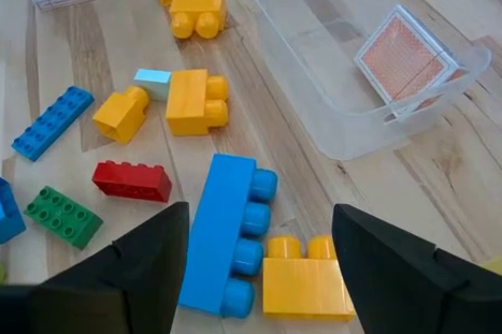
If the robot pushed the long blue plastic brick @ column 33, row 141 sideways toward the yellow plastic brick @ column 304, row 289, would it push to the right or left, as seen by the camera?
right
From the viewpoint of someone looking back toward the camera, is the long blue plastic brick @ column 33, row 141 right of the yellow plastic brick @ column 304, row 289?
yes
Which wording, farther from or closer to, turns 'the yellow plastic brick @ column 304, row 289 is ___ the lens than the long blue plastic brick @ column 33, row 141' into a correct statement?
closer to
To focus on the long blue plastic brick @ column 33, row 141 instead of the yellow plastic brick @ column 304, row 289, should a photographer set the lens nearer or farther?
farther
